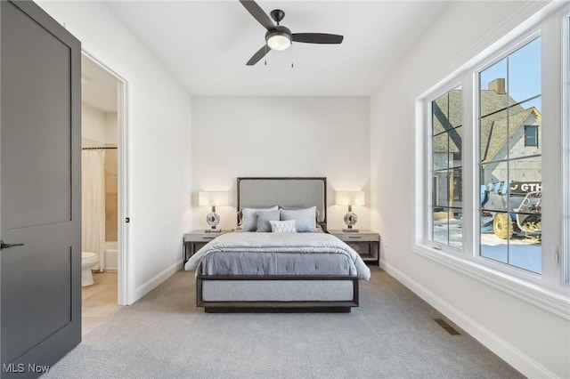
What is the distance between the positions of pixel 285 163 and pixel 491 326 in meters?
3.78

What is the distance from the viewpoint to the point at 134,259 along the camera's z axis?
10.6 feet

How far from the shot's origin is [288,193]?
5.19 m

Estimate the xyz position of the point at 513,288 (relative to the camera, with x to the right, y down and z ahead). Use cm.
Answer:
(155, 67, 197)

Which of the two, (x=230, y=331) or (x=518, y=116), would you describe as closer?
(x=518, y=116)

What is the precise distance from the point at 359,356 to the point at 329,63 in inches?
135

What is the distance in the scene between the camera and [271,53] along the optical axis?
3615 millimetres

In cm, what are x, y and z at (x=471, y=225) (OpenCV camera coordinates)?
(165, 32, 257)

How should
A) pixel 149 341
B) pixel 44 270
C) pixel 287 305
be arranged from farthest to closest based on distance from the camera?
pixel 287 305 → pixel 149 341 → pixel 44 270

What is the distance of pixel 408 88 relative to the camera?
3666mm

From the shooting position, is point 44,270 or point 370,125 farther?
point 370,125

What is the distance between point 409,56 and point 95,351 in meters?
4.37

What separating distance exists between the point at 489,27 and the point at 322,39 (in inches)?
52.5

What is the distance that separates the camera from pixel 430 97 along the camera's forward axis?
333 centimetres

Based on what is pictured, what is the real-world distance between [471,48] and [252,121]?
361 centimetres

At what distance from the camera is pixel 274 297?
9.59 feet

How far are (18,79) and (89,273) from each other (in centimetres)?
297

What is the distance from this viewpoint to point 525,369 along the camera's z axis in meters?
1.88

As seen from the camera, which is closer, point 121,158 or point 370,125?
point 121,158

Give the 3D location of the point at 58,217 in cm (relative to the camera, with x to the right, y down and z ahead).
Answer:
(-159, 20, 204)

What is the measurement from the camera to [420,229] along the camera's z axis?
3.48 metres

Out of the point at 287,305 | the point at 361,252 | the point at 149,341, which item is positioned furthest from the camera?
the point at 361,252

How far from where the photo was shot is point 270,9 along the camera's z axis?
2.73m
